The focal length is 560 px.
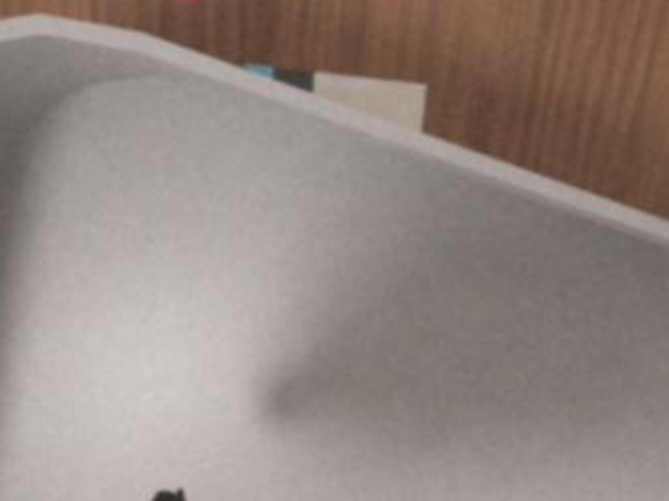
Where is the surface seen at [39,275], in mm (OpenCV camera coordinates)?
(-61, 7, 127)

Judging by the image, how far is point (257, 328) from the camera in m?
0.123

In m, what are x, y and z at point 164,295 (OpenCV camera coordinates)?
(-0.036, 0.011, 0.125)

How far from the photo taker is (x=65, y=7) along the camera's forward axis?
0.400 feet

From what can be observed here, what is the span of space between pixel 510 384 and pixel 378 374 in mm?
30

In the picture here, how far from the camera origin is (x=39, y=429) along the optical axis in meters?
0.132

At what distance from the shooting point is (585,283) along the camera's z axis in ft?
0.376

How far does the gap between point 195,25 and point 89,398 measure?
0.271 ft

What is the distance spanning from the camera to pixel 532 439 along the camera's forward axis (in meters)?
0.120

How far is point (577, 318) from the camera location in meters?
0.116

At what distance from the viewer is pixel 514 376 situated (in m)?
0.119

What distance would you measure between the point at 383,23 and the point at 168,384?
0.088 metres

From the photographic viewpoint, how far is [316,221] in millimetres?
119
